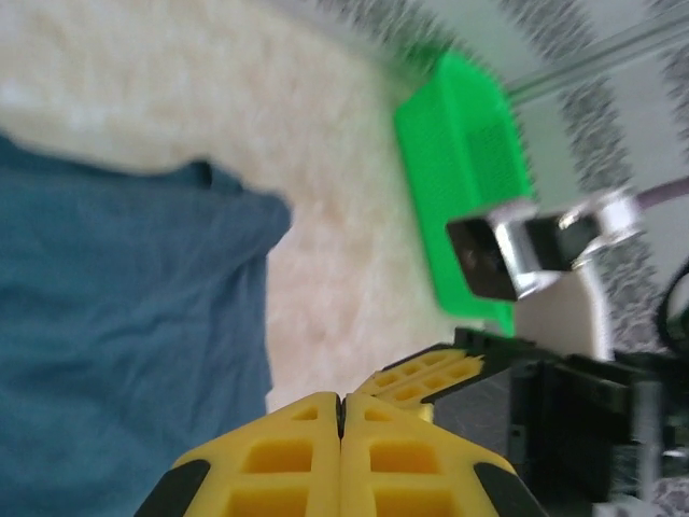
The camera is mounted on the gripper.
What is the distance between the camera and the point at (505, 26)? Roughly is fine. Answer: 0.54m.
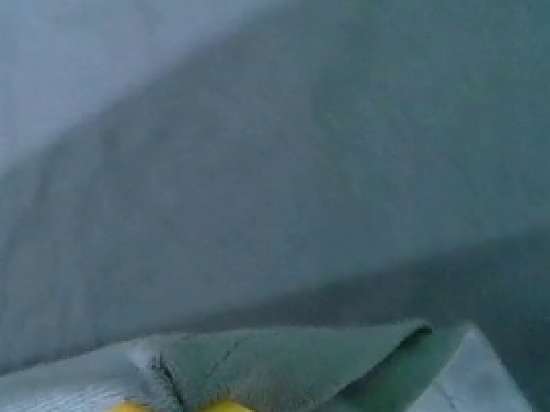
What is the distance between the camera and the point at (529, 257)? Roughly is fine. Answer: 0.18m.
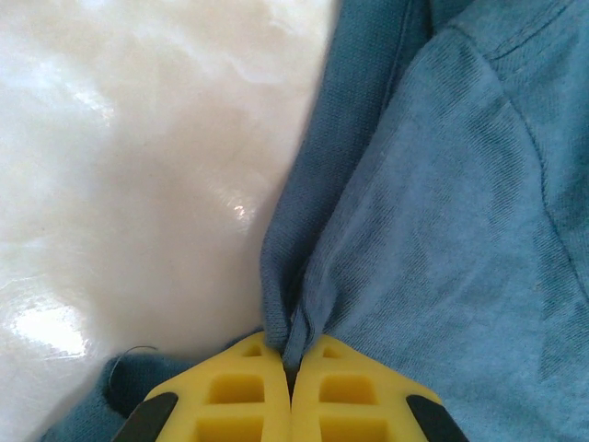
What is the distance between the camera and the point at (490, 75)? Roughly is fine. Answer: 0.09m.
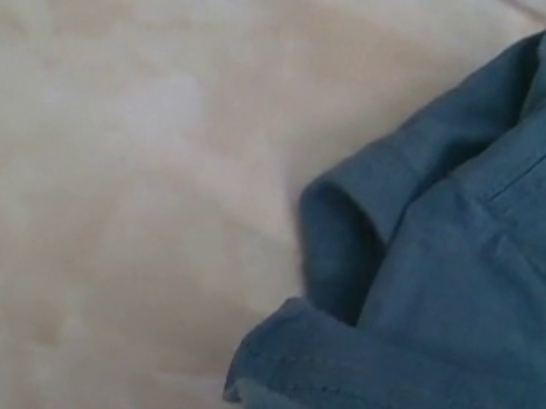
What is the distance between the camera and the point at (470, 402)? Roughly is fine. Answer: 0.16m.
